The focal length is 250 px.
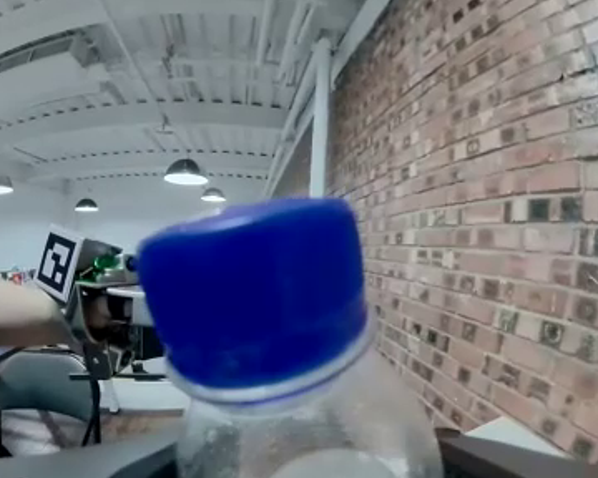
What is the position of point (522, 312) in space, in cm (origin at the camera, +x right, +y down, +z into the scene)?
(47.8, 13.4, 40.3)

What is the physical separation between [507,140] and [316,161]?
1.164 meters

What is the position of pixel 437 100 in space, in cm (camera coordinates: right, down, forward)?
(44.3, -48.2, 74.7)

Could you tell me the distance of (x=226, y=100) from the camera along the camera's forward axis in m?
3.297

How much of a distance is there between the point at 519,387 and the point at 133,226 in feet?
22.029

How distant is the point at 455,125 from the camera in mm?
665

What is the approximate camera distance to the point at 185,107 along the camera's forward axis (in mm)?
3305

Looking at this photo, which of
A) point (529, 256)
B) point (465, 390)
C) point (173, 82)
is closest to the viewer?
point (529, 256)

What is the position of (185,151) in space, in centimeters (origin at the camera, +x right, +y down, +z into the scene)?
(-235.9, -188.2, 512.3)

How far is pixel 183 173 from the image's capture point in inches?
113.63

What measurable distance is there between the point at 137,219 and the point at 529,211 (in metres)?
6.581

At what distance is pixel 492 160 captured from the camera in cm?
53.3

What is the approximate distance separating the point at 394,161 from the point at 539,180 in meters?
0.624

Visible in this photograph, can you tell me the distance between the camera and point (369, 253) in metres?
1.153

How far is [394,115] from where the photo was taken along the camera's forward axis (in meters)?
1.012

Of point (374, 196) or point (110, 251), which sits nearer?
point (110, 251)

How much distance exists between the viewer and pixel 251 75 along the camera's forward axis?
275.5cm

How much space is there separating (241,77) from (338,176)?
206.6cm

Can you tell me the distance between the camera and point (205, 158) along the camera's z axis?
538.0cm

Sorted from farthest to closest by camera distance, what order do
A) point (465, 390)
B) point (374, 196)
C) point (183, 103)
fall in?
point (183, 103)
point (374, 196)
point (465, 390)

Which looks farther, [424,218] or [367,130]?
[367,130]

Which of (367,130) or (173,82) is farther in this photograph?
(173,82)

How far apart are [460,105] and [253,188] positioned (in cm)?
609.7
